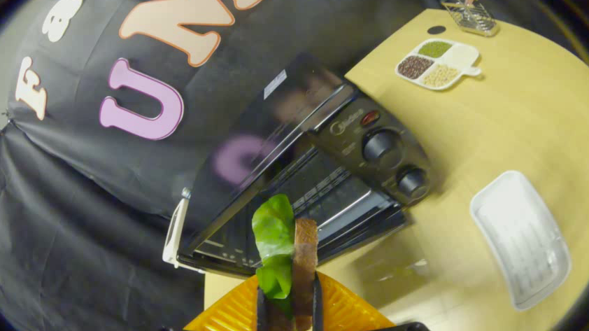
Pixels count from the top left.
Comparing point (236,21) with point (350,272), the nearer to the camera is point (350,272).
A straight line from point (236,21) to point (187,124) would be 0.40 m long.
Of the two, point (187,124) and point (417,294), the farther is point (187,124).
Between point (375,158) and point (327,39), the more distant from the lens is point (327,39).
